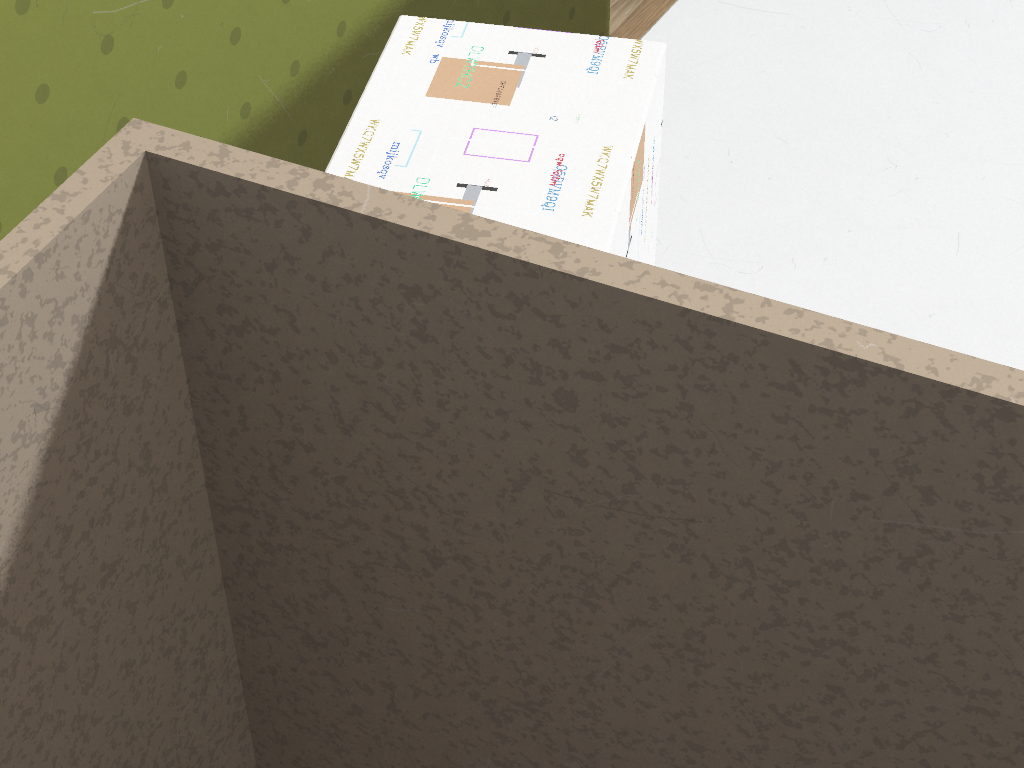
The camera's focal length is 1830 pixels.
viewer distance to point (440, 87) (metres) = 0.405
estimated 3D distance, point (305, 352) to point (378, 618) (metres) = 0.075
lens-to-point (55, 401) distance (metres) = 0.333
